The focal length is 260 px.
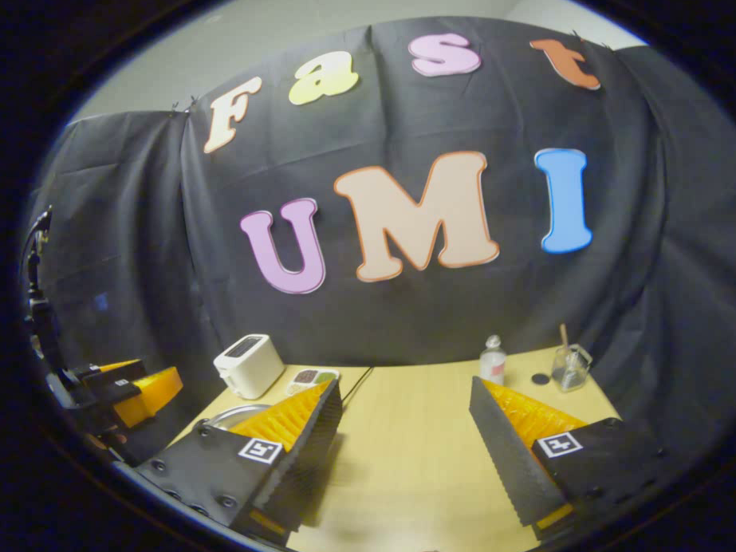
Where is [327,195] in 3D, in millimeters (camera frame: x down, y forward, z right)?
(-211, 561, -98)

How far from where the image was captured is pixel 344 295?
0.644m

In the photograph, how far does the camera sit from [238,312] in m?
0.758

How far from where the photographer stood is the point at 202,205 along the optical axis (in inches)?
25.03

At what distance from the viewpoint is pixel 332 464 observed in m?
0.341

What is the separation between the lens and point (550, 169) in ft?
1.345

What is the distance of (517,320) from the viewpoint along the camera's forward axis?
55.1cm

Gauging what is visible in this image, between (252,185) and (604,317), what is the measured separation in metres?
1.021

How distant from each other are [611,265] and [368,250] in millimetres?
628

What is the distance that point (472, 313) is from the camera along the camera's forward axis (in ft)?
1.883

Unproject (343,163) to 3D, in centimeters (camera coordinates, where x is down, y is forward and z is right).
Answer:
(-28.5, 52.6, -6.3)

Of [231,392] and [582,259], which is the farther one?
[231,392]

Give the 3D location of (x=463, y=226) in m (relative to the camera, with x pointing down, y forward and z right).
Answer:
(-0.121, 0.512, 0.203)

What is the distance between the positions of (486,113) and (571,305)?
57.3 centimetres

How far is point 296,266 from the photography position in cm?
65.4

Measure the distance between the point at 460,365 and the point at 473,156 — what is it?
0.575m

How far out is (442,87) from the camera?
0.405 meters

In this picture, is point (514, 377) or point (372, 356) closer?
point (514, 377)

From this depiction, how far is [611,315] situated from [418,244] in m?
0.567

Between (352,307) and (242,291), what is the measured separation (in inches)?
14.11

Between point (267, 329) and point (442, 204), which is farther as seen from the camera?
point (267, 329)
